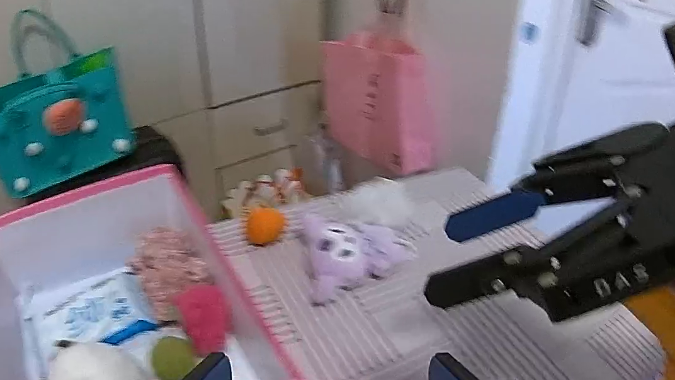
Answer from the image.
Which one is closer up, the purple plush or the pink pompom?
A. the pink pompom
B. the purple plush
A

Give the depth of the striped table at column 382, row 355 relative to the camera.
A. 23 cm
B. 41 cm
B

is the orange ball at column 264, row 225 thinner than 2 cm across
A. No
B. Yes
A

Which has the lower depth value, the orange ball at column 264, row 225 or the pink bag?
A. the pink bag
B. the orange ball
B

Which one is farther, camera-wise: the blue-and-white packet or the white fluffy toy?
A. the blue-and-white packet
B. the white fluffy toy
B

